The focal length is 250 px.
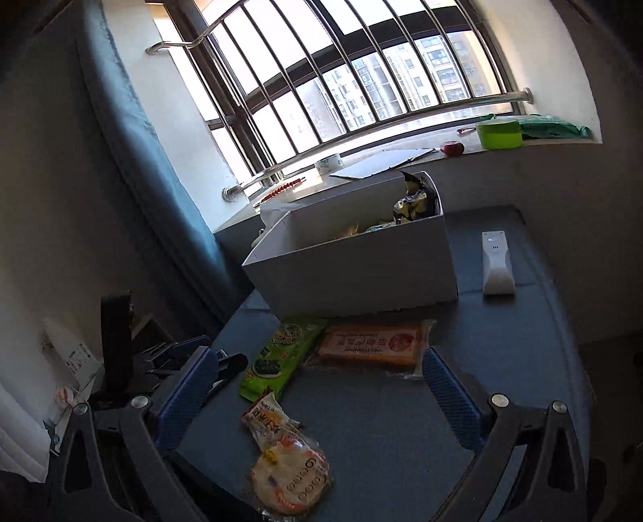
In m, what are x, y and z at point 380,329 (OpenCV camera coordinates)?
(0.076, 0.062, 0.288)

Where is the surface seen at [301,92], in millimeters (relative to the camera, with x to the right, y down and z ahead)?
(-62, -757, 799)

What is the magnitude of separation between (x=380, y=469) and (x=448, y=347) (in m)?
0.144

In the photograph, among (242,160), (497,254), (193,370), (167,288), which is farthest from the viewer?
(242,160)

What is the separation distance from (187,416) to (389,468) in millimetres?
180

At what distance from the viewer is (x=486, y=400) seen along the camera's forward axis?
6.0 centimetres

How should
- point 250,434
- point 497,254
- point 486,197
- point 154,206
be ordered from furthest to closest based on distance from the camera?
point 154,206 > point 486,197 > point 497,254 > point 250,434

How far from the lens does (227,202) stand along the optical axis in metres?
0.943

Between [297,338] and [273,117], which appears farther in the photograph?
[273,117]

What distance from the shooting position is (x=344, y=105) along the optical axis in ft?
2.543

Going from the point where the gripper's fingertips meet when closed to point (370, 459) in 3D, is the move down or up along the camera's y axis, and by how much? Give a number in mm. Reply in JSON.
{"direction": "down", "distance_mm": 126}

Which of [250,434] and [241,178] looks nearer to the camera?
[250,434]

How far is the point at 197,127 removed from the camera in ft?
2.666

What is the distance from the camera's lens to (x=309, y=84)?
77.1cm

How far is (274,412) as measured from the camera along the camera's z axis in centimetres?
23.5

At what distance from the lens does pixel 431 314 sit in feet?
0.928

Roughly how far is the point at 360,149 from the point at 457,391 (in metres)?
1.075

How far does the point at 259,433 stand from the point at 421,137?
0.945m

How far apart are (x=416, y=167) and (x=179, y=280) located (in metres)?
0.794

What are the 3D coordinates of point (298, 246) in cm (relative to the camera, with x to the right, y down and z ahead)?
(-3.8, -6.6, 51.5)

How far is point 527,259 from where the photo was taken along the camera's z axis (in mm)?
258

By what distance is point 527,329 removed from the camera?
0.191m

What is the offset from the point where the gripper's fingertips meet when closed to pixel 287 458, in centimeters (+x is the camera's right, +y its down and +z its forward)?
(-2.8, 12.8, 5.2)

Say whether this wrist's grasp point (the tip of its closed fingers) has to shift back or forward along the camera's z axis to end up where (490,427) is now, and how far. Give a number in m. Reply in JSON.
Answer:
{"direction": "back", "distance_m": 0.078}

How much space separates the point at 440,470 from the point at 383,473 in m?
0.050

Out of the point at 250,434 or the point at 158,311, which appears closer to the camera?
the point at 250,434

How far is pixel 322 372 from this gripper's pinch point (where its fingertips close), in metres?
0.176
